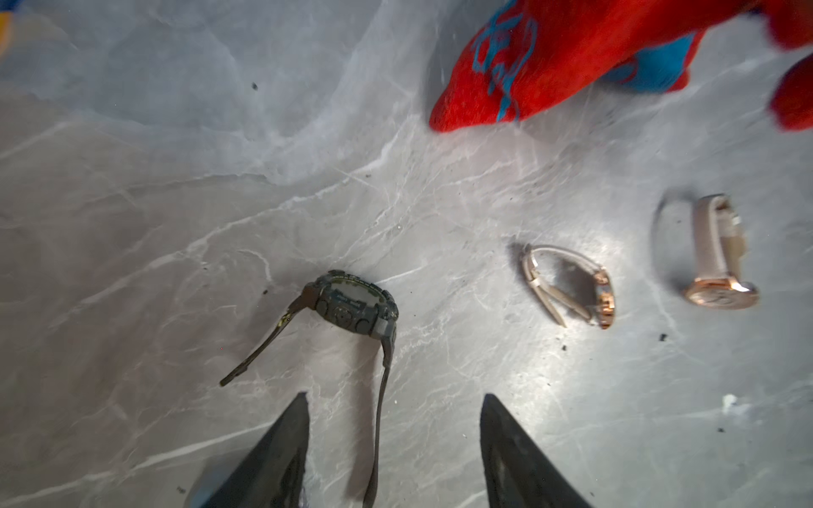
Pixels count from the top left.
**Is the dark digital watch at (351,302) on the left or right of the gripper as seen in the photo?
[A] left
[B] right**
A

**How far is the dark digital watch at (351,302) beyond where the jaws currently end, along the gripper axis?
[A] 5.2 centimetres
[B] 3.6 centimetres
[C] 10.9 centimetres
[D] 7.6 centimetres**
D

